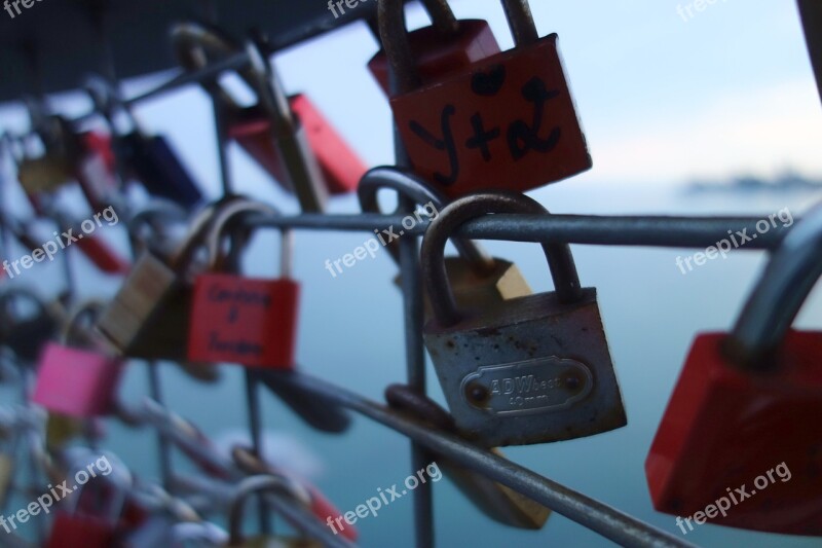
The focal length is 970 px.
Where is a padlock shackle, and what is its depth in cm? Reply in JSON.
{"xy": [473, 212], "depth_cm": 22.6}
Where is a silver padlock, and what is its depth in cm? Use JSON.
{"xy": [519, 346], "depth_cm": 22.1}
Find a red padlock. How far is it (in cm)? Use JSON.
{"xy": [246, 315], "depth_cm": 30.9}
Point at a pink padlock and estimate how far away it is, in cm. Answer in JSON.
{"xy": [77, 376], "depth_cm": 41.3}
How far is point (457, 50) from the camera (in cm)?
23.7
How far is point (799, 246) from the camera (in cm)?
18.0
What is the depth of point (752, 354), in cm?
18.9
